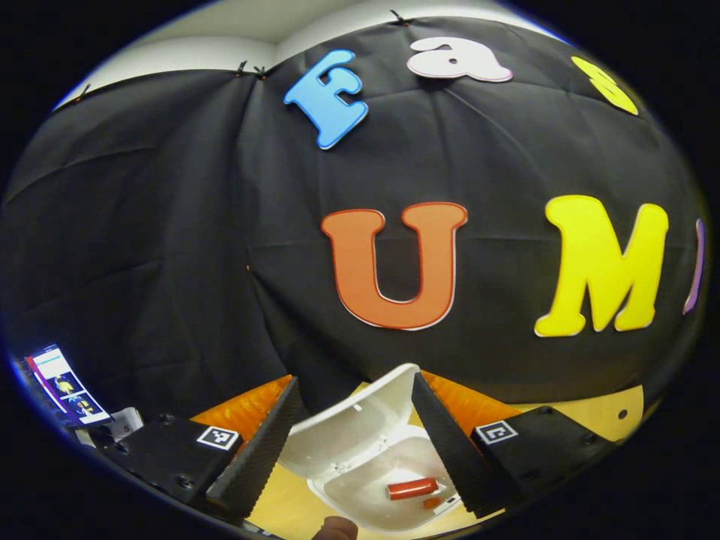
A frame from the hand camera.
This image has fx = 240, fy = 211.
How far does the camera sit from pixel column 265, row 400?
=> 101mm
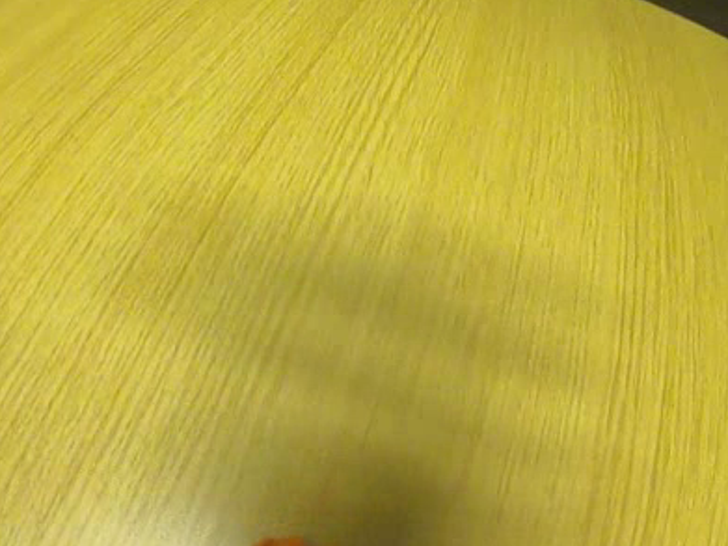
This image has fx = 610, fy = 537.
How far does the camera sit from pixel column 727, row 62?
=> 351mm
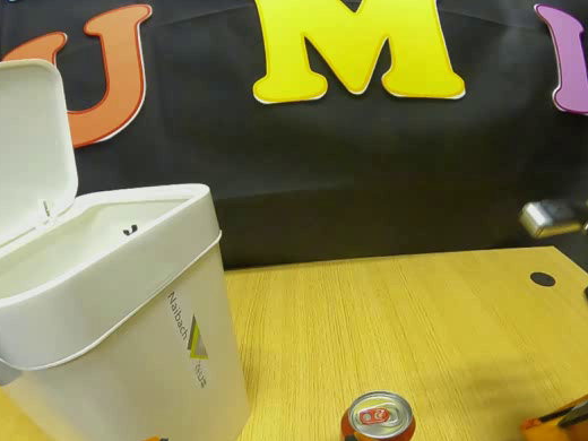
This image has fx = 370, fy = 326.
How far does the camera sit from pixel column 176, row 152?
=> 539mm
